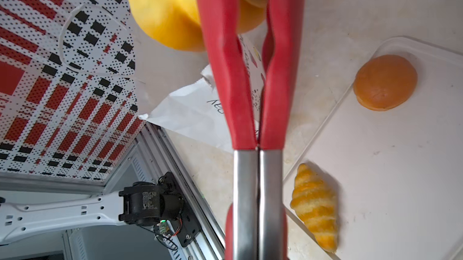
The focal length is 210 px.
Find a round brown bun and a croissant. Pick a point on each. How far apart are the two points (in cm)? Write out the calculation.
Round brown bun: at (386, 79), depth ≈ 34.8 cm
Croissant: at (313, 204), depth ≈ 35.9 cm
Difference across the image ≈ 23.2 cm
Depth difference = 35.9 - 34.8 = 1.1 cm
Distance = √(difference across the image² + depth difference²) = √(23.2² + 1.1²) = 23.2 cm
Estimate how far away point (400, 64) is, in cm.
34.3
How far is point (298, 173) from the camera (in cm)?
39.9
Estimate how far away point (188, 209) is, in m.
0.535
